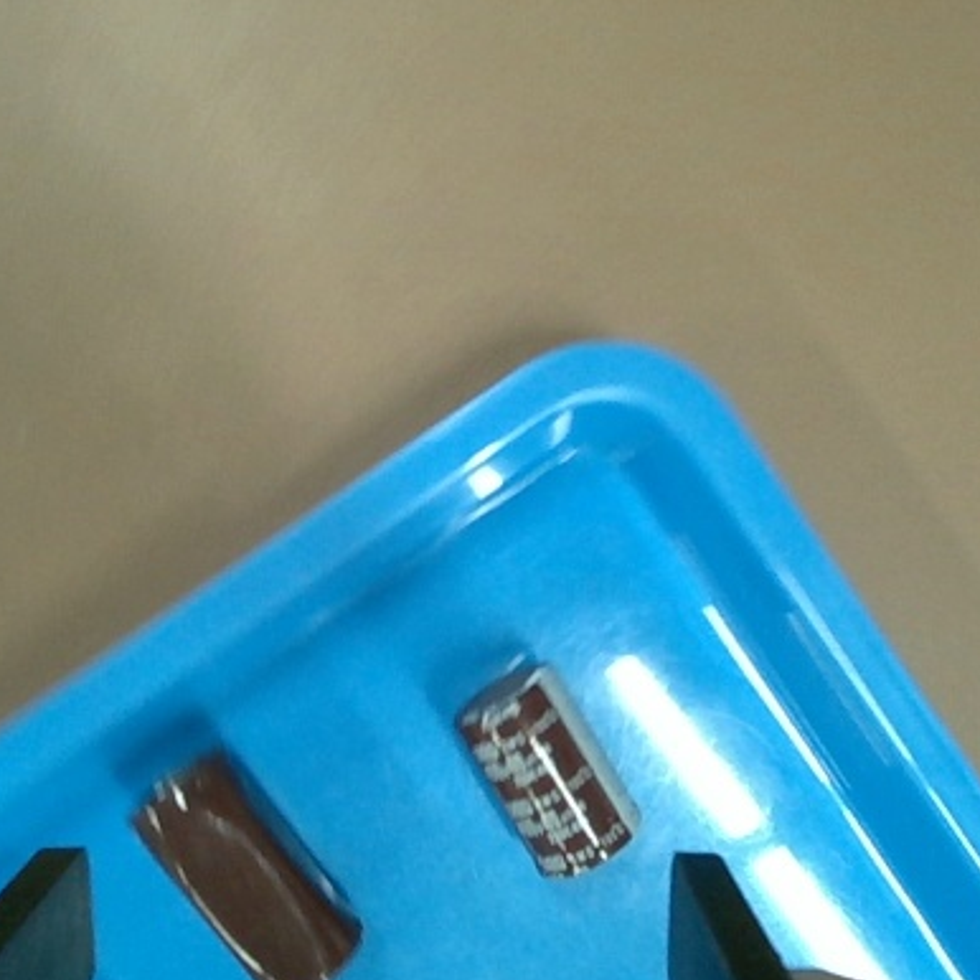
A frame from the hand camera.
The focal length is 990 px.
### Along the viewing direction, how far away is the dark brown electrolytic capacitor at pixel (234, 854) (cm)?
23.4 cm.

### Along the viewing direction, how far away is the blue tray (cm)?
26.4 cm.

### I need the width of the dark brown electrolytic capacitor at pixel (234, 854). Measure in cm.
2.7 cm.

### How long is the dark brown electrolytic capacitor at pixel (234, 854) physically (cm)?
6.1 cm.

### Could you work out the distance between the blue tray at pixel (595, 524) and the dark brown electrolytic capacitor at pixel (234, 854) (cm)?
12.4 cm.

